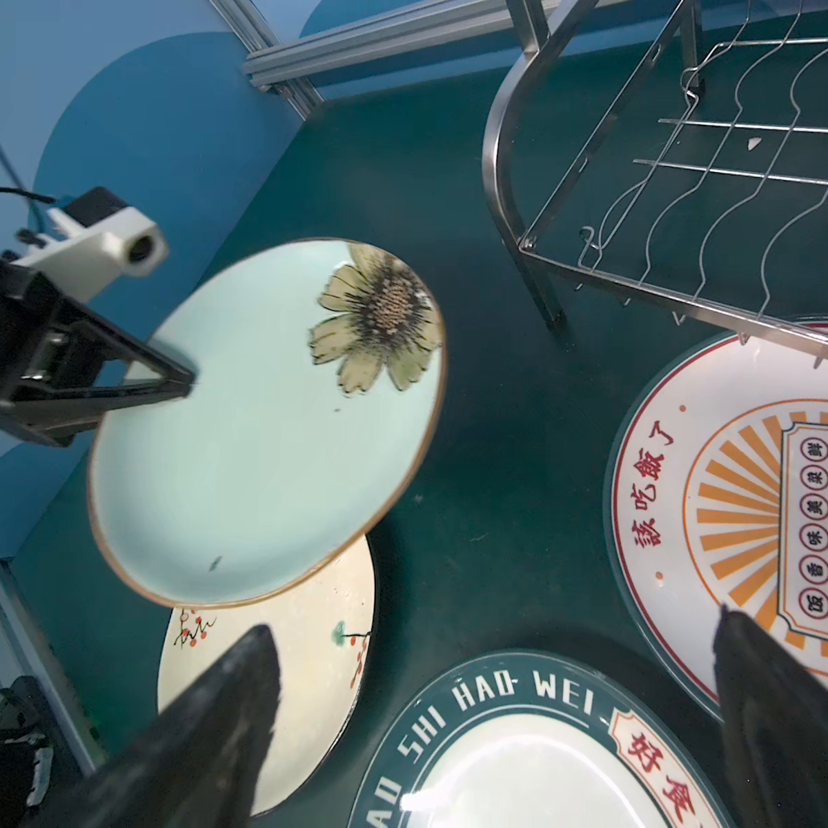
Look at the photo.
1. Suppose the right side of the image were blacked out. Would the part of the cream blossom plate at <238, 478> be hidden?
no
2. For the part of the cream blossom plate at <238, 478> to be kept by the crop, which half of the frame should be trimmed off, right or left?
right
